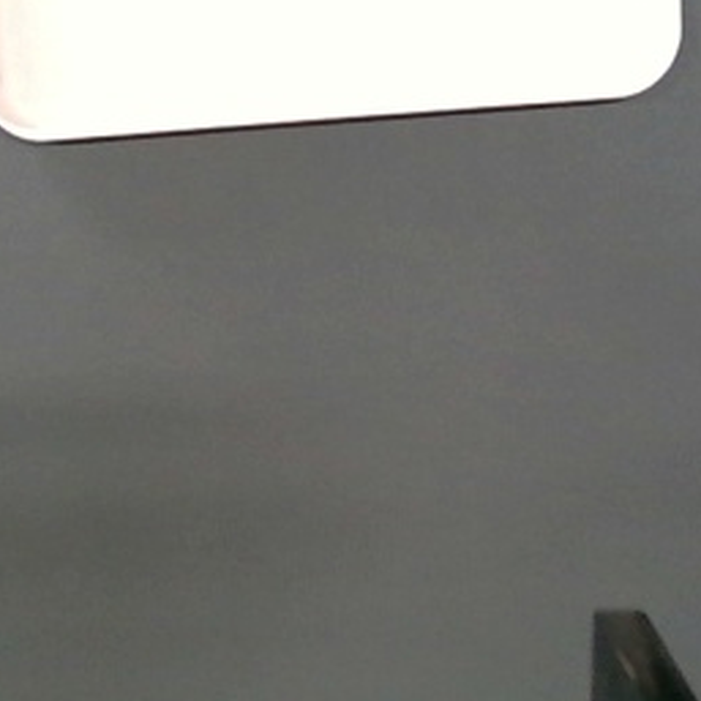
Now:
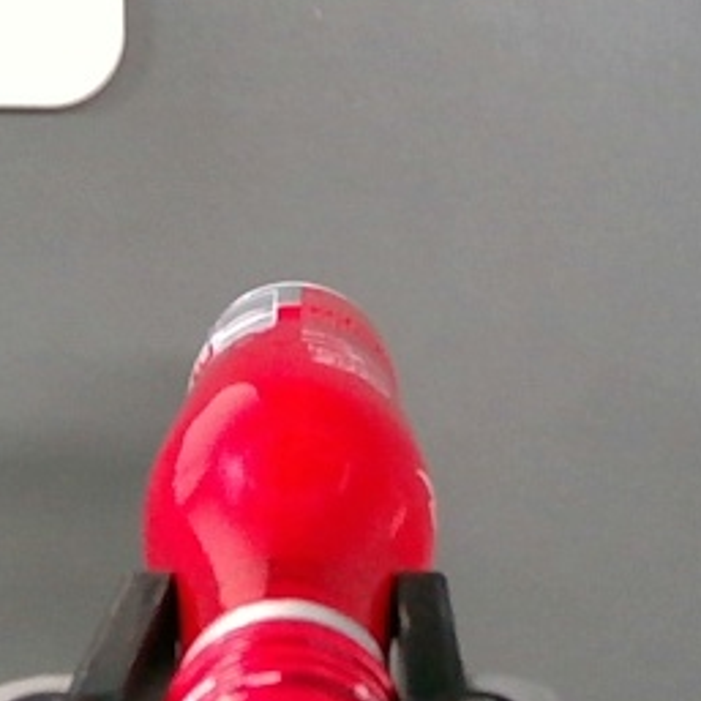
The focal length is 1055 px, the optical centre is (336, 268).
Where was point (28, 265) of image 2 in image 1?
[598, 230]
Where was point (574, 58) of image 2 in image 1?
out of view
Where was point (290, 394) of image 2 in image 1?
moved
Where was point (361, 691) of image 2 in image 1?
moved
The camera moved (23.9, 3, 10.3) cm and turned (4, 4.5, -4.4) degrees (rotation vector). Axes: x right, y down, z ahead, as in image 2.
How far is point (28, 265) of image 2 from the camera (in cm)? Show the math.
Same point in image 1: (598, 230)
Lens distortion: small
With the camera's turn undone = (598, 230) rotated by (-4, -4.5, 4.4) degrees = (511, 320)
Shift in x = 511 - 28 = 483 px
Pixels from centre = 511 - 336 = 175 px
Depth = (focal length · move right - pixels from centre · move ahead) / shift = (1055 · 23.9 - 175 · 10.3) / 483 = (25214.5 - 1802.5) / 483 = 23412 / 483 = 48.5 cm
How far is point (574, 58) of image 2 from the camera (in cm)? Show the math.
Same point in image 1: out of view, so can't triangulate
Depth by eye ≈ 48.4 cm
